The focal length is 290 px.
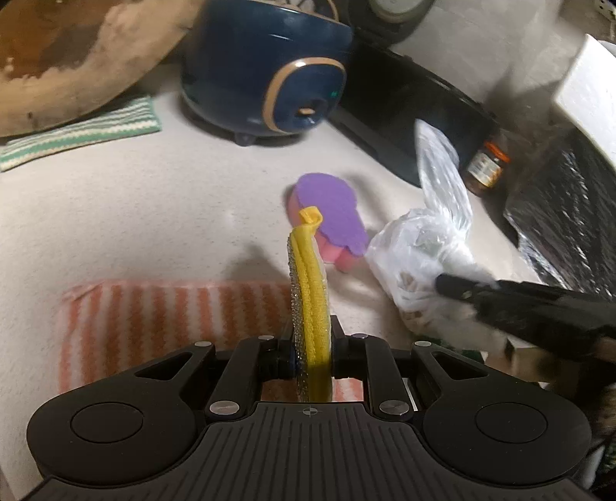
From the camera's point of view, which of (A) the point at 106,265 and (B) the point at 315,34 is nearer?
(A) the point at 106,265

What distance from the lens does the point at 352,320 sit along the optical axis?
242mm

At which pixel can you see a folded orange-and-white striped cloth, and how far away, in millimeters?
(173, 323), 179 millimeters

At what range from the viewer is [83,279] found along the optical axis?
0.573 ft

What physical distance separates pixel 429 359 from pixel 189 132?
0.374 meters

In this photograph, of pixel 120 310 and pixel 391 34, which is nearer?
pixel 120 310

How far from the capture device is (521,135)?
519 mm

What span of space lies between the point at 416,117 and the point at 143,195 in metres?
0.373

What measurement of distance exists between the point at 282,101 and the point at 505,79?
1.838 feet

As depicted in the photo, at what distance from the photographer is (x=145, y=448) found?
0.042m

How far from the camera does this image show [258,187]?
0.308 meters

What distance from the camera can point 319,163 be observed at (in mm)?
384

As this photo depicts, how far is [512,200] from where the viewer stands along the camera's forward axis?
448 mm

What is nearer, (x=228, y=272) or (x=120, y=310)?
(x=120, y=310)

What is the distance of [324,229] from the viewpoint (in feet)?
0.834

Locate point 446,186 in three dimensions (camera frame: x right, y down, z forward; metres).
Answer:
(0.124, -0.061, 0.234)

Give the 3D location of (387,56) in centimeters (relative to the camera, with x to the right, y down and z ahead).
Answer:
(12.0, -30.4, 35.4)

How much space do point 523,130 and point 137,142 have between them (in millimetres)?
793
